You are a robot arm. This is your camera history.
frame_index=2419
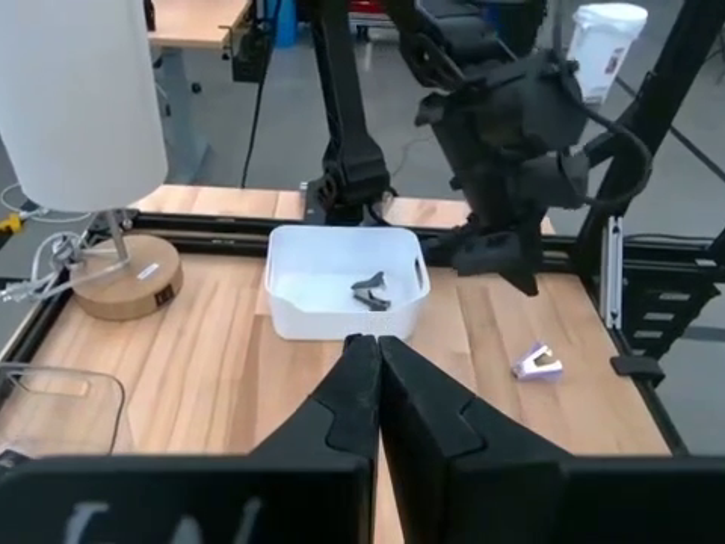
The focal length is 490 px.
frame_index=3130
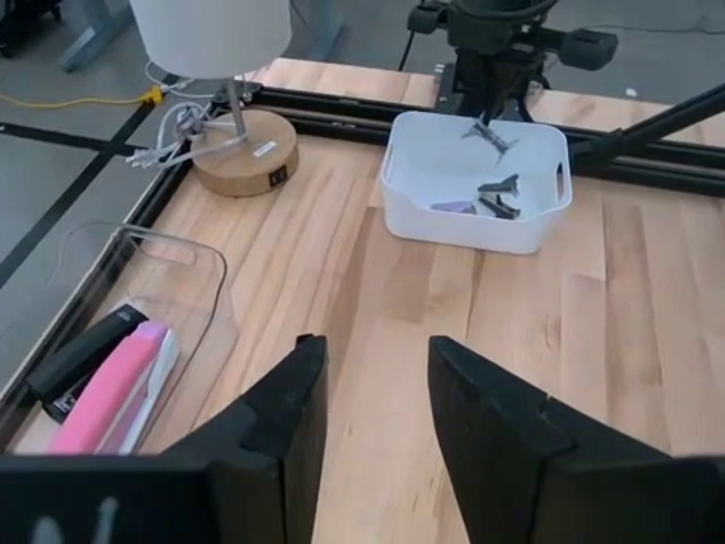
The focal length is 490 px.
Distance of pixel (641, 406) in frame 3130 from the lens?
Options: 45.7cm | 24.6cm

45.7cm

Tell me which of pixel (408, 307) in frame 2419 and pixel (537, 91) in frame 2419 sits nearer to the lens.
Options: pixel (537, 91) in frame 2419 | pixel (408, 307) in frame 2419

pixel (537, 91) in frame 2419

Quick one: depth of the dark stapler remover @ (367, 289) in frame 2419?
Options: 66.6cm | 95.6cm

66.6cm

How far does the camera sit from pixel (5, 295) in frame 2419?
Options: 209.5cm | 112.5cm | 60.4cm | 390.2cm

60.4cm

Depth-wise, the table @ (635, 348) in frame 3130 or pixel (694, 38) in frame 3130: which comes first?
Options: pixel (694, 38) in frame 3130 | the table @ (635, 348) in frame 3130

the table @ (635, 348) in frame 3130

